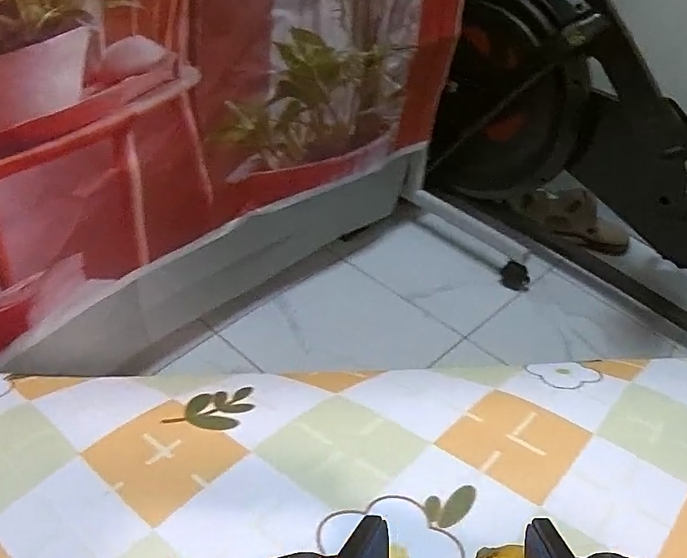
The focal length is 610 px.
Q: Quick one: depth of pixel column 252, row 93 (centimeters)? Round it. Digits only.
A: 80
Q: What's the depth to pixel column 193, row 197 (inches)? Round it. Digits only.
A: 32
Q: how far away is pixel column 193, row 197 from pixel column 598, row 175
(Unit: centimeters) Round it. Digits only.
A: 72
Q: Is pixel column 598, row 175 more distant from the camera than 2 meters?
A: Nope.
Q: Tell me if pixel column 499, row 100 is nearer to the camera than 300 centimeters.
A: Yep.
